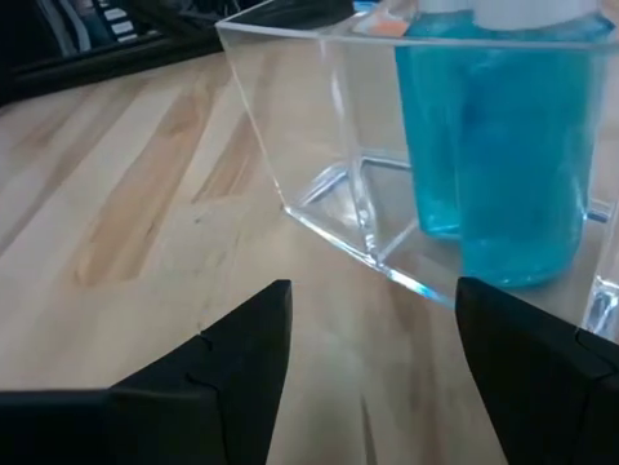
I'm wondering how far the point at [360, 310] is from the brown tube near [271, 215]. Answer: Not found
How far into the scene is the point at [503, 160], counting from the camera? Answer: 104 mm
Out of the blue tube near [498, 168] and the point at [172, 375], which one is the farther away? Answer: The blue tube near [498, 168]
What depth would a depth sensor at the camera report for the point at [414, 376]? Answer: 114 mm
